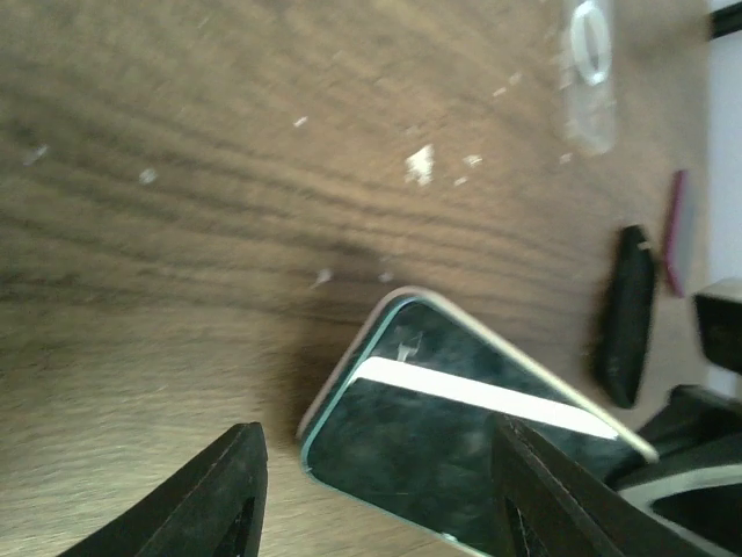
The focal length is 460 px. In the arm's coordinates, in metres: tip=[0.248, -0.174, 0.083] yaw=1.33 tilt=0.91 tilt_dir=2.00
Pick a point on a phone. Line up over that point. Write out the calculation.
Phone: pixel (452, 424)
Spot straight below the gripper: (224, 404)
Error right in the picture ≈ 0.063 m
Error up in the picture ≈ -0.009 m
Picture right, in the arm's axes = (cos(yaw), sin(yaw)) = (cos(1.33), sin(1.33)) = (0.238, 0.971)
Picture up, in the arm's axes = (-sin(yaw), cos(yaw)) = (-0.971, 0.238)
Move = error right × picture right + error up × picture up = 0.063 × (0.238, 0.971) + (-0.009) × (-0.971, 0.238) = (0.024, 0.059) m
Target = tip + move = (0.248, -0.174) + (0.024, 0.059) = (0.272, -0.115) m
Distance to move = √(0.024² + 0.059²) = 0.064 m
Lined up to begin with (within 0.02 m)? 0.064 ≥ 0.02, so no
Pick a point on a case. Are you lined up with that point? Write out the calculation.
Case: pixel (586, 70)
Spot straight below the gripper: (224, 404)
Error right in the picture ≈ 0.264 m
Error up in the picture ≈ 0.205 m
Picture right, in the arm's axes = (cos(yaw), sin(yaw)) = (cos(1.33), sin(1.33)) = (0.238, 0.971)
Picture up, in the arm's axes = (-sin(yaw), cos(yaw)) = (-0.971, 0.238)
Move = error right × picture right + error up × picture up = 0.264 × (0.238, 0.971) + 0.205 × (-0.971, 0.238) = (-0.136, 0.305) m
Target = tip + move = (0.248, -0.174) + (-0.136, 0.305) = (0.112, 0.131) m
Distance to move = √((-0.136)² + 0.305²) = 0.334 m
Lined up (within 0.02 m)? 0.334 ≥ 0.02, so no
